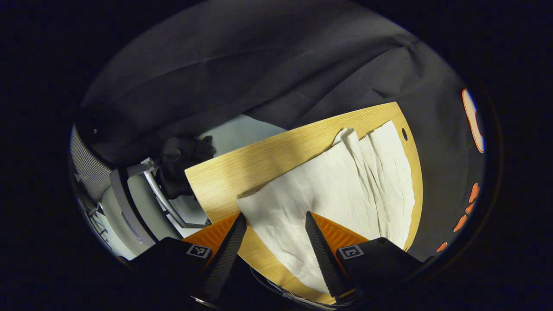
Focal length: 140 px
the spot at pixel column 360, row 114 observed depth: 27.7 cm.
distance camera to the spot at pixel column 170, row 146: 47.2 cm.
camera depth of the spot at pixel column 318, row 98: 61.5 cm.
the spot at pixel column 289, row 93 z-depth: 66.0 cm.
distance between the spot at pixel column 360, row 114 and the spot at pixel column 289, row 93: 49.0 cm.
